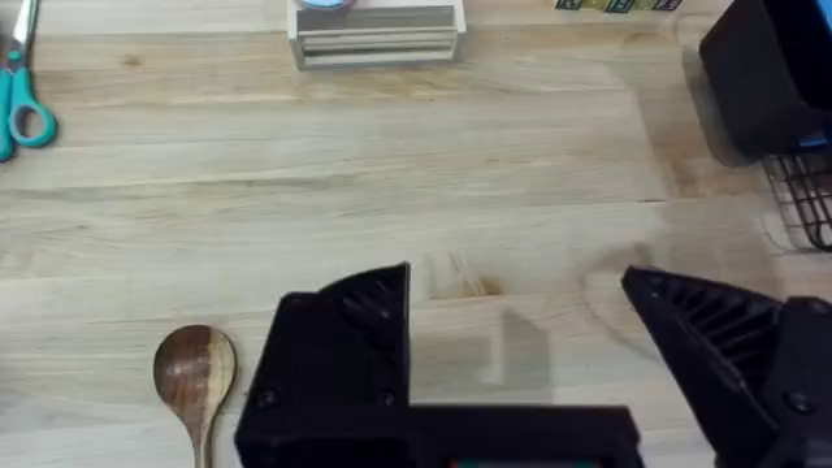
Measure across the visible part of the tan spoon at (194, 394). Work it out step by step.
Physical span ≈ 6.2 cm
Edges: (155, 384), (222, 402)
Apparent span = sqrt((222 - 155)^2 + (402 - 384)^2) = 69 px
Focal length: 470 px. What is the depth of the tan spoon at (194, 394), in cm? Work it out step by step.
Distance = focal length * physical span / apparent span = 470 * 6.2 / 69 = 42.2 cm
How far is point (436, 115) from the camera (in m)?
0.525
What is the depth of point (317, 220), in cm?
48.5
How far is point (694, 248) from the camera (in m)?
0.498
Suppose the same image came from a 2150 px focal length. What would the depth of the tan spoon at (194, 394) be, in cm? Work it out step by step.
Distance = focal length * physical span / apparent span = 2150 * 6.2 / 69 = 193.2 cm
